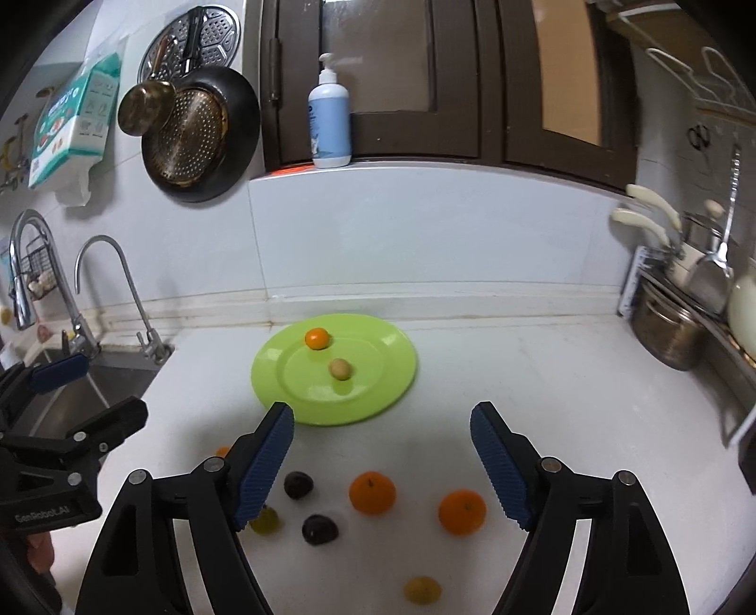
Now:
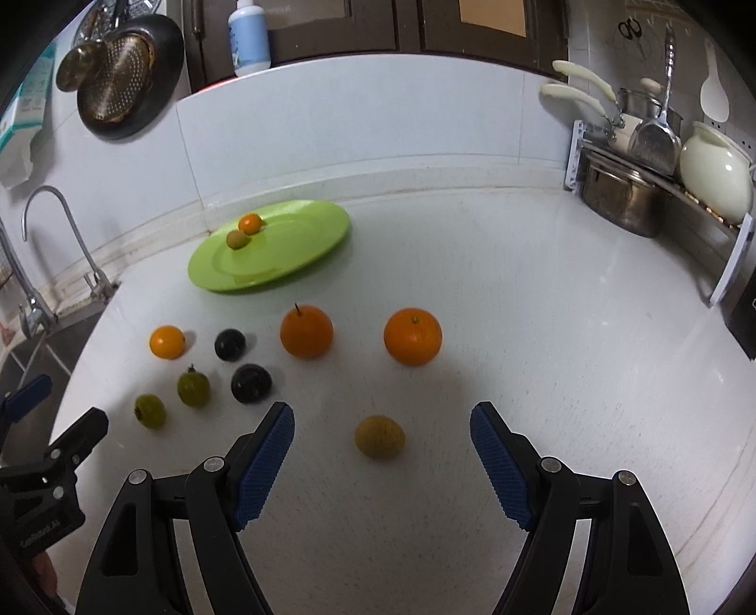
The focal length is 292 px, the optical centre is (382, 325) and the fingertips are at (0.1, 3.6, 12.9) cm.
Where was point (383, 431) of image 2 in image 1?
[427, 590]
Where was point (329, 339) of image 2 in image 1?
[391, 502]
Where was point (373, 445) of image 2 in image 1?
[417, 598]
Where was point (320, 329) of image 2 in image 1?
[385, 495]
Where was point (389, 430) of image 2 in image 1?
[432, 591]
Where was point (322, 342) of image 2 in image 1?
[385, 504]
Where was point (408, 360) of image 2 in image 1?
[456, 530]
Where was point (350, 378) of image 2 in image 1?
[404, 536]
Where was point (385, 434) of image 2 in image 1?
[429, 593]
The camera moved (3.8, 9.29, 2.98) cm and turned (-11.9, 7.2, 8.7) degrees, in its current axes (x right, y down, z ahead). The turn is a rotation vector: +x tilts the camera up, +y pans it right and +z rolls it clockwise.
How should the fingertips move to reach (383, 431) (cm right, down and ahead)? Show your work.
Same point in image 1: (427, 590)
Lens distortion: too large to triangulate
Depth ≈ 15.2 cm
Right of the camera ≈ 0.1 cm
Down from the camera ≈ 5.8 cm
From the fingertips = (right, down, depth) - fingertips = (0.1, 5.8, 15.2) - (0.1, 3.6, 12.9) = (0.0, 2.2, 2.3) cm
Between the fingers? no
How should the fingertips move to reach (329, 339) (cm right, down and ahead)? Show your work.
Same point in image 1: (391, 502)
Lens distortion: too large to triangulate
Depth ≈ 21.1 cm
Right of the camera = (x - centre x) · depth / focal length = (329 - 382) · 21.1 / 292 = -3.8 cm
Down from the camera = (y - centre y) · depth / focal length = (339 - 325) · 21.1 / 292 = 1.0 cm
From the fingertips = (right, down, depth) - fingertips = (-3.8, 1.0, 21.1) - (0.1, 3.6, 12.9) = (-3.9, -2.6, 8.2) cm
Between the fingers? no
